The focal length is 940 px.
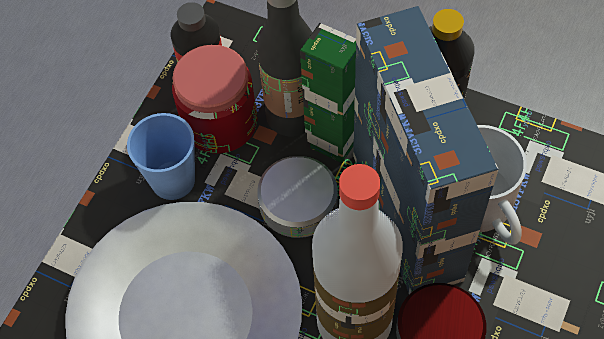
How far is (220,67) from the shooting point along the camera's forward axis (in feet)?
3.258

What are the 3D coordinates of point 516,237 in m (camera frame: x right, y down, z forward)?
(0.211, 0.067, 0.942)

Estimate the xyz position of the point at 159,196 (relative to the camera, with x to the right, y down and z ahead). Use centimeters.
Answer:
(-15.8, 3.0, 103.5)

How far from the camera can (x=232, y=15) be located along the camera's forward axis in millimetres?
1150

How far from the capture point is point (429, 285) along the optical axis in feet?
3.084

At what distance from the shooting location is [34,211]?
6.064 feet

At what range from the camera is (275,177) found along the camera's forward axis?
100.2cm

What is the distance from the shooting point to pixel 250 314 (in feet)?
3.158

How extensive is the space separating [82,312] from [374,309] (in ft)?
1.033

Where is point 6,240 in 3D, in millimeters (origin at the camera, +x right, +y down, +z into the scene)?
(-580, 140, 1820)

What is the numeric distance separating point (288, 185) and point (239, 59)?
144 millimetres

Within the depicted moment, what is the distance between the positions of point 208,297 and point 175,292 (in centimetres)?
3.5

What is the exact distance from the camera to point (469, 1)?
2.054 meters

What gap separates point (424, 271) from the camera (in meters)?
0.915

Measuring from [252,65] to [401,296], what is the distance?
1.089 feet

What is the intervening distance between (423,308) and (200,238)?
0.246m

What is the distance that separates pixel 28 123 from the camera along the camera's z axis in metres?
1.947
